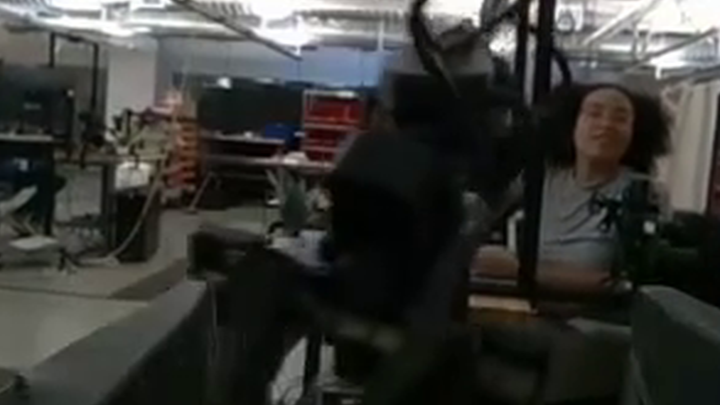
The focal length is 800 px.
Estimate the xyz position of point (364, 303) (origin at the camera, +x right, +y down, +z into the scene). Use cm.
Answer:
(0.2, 4.6, 36.8)

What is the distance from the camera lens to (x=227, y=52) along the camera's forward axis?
224.84 inches

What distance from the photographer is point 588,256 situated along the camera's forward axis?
1.767 m

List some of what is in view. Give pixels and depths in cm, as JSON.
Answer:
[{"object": "person", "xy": [598, 204], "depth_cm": 176.1}]

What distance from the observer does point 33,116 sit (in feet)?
18.357

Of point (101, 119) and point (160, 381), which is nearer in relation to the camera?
point (160, 381)

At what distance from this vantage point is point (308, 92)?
5.676 m

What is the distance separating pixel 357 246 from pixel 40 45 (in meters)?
5.872

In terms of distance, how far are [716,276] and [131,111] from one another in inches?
184.34

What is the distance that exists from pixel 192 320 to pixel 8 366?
3834 millimetres

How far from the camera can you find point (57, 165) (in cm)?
559.5

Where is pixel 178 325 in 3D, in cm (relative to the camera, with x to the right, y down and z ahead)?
(-2.0, 1.4, 8.9)

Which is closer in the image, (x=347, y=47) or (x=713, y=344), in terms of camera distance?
(x=713, y=344)

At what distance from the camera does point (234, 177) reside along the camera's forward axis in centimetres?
573.4

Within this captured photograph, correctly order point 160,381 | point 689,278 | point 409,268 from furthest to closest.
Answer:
point 689,278 → point 409,268 → point 160,381

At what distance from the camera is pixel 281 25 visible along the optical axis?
563.5cm

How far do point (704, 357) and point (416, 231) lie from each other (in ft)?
0.918

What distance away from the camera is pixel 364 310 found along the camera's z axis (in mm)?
367
